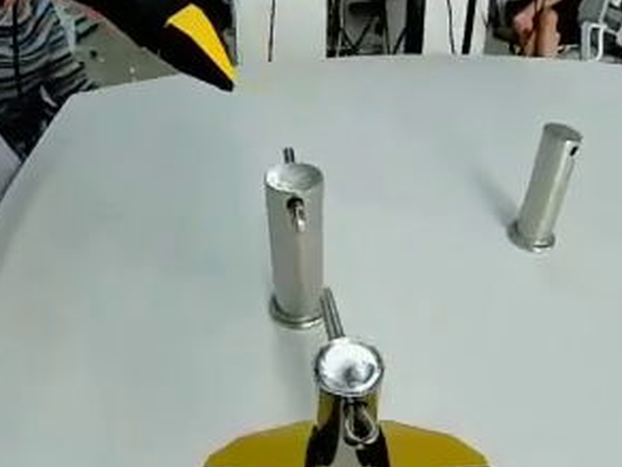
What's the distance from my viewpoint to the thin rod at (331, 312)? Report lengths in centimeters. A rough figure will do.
18 centimeters
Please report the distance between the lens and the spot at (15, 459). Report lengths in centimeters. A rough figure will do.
13 centimeters
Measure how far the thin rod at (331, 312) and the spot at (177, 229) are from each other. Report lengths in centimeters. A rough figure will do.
10 centimeters
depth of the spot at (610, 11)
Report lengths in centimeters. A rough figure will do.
247 centimeters
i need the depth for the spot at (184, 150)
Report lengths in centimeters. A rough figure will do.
31 centimeters
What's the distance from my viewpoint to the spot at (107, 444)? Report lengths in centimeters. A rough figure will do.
14 centimeters
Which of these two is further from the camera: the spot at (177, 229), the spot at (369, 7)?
The spot at (369, 7)
